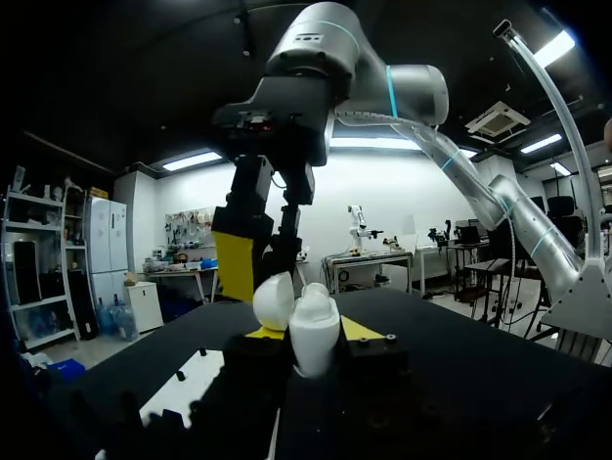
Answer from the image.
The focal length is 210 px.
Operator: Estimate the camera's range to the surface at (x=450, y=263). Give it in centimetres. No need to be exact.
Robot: 292 cm
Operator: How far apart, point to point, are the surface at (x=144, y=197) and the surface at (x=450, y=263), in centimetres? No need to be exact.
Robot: 568 cm
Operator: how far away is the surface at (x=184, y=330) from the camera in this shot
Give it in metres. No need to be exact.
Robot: 0.39 m
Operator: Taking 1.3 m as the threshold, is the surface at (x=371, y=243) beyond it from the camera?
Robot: Yes
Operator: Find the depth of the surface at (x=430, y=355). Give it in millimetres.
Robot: 214 mm
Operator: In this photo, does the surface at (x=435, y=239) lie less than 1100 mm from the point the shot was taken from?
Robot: No
